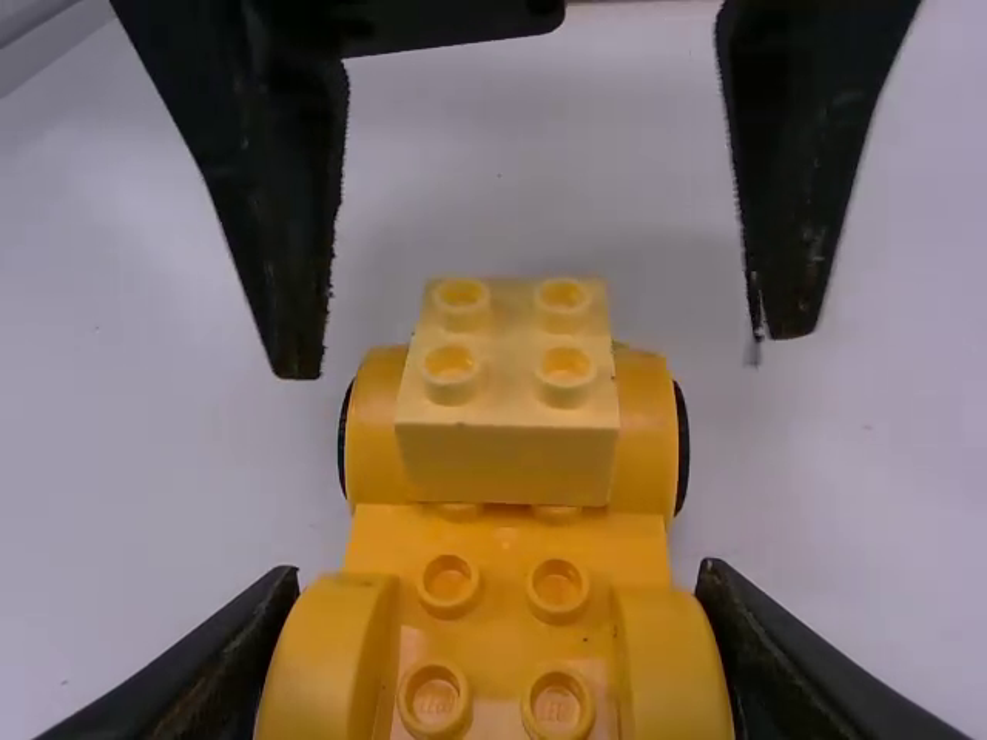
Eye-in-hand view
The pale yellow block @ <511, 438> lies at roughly 9 cm from the camera.
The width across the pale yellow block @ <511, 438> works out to 3 cm.
